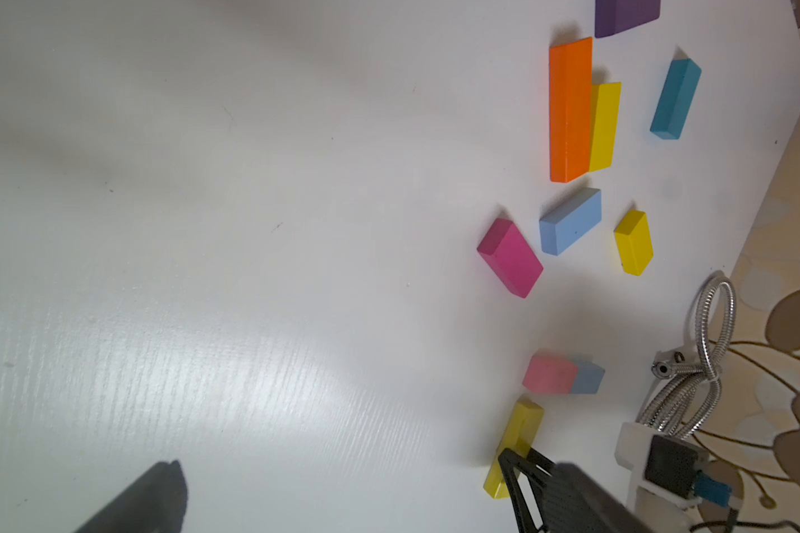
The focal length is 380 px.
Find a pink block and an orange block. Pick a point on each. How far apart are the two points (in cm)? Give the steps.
Pink block: at (504, 249), depth ~ 26.8 cm
Orange block: at (571, 57), depth ~ 25.4 cm
Offset in the image plane ~ 12.8 cm
Depth offset = 26.8 - 25.4 = 1.4 cm
Straight-line distance = sqrt(offset in the image plane**2 + depth offset**2) = sqrt(12.8**2 + 1.4**2) = 12.9 cm
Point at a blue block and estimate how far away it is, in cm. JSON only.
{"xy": [683, 76], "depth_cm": 33.2}
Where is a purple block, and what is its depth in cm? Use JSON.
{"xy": [627, 3], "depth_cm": 26.8}
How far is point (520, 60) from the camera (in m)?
0.249
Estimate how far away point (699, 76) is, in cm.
34.2
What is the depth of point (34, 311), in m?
0.152
